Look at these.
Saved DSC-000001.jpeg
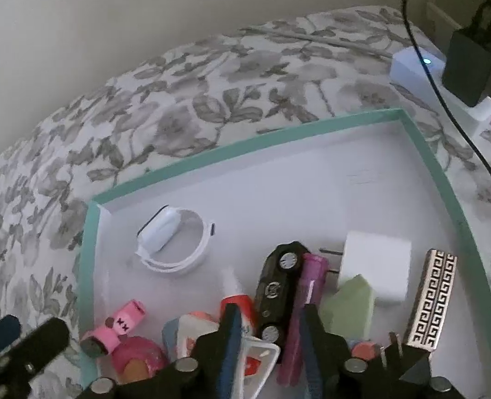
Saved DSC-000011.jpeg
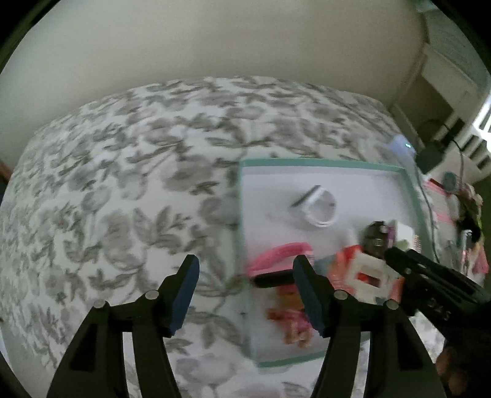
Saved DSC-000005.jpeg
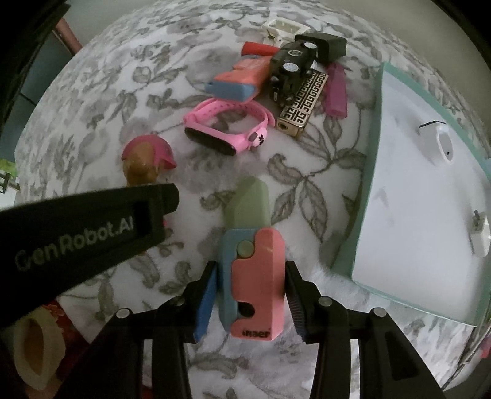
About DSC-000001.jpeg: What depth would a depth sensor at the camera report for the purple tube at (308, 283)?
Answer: Looks like 0.150 metres.
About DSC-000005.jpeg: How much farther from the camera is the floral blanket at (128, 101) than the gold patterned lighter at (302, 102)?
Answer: Approximately 0.029 metres.
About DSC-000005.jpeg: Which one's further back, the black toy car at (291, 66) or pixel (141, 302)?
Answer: Looks like pixel (141, 302).
